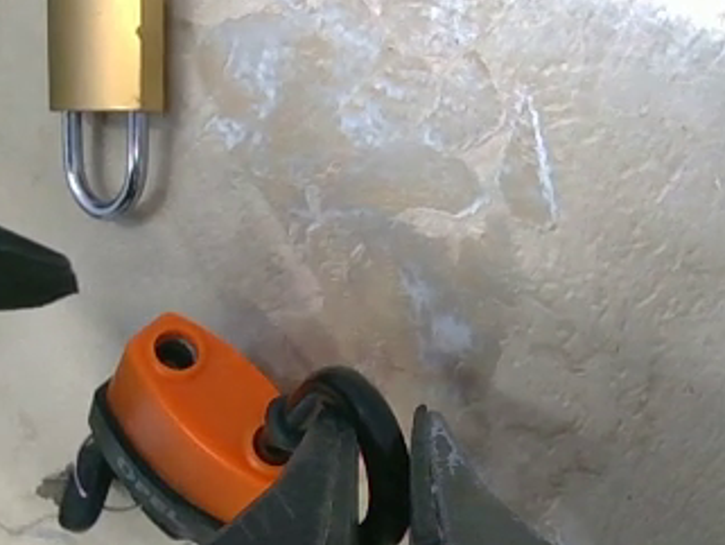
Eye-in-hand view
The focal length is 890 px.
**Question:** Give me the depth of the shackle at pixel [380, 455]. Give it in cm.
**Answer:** 12.9 centimetres

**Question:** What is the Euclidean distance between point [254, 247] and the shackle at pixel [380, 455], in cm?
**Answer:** 8.6 centimetres

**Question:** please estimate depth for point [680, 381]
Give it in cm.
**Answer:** 14.7 centimetres

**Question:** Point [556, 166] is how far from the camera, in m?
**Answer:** 0.159 metres

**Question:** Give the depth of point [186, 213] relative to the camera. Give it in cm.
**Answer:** 21.6 centimetres

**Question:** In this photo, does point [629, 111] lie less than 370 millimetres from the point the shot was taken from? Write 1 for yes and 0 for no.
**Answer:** 1

